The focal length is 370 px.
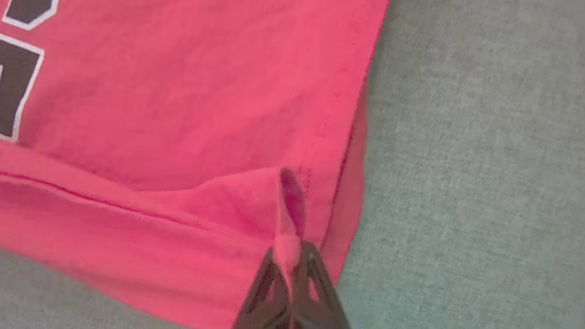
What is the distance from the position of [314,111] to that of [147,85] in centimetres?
7.1

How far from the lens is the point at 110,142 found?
0.526 feet

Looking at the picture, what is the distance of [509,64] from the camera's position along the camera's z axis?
0.16 metres

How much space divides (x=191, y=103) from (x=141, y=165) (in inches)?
1.33

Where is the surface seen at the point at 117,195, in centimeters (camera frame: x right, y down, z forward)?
(-6.7, 1.2, 14.1)

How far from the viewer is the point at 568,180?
148mm

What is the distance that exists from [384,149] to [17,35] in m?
0.17

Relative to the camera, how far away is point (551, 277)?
0.14 m

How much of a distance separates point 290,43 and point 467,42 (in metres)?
0.07

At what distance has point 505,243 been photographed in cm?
14.6

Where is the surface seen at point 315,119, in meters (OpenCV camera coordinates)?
(0.009, -0.017, 0.149)

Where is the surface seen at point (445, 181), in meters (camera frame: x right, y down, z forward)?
(0.061, 0.007, 0.151)

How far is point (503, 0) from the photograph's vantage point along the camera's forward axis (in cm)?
16.2

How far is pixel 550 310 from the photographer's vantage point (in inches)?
5.57

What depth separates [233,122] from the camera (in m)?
0.16

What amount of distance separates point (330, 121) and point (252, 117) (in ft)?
0.10

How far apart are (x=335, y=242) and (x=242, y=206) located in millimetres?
41

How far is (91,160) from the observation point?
0.16 m
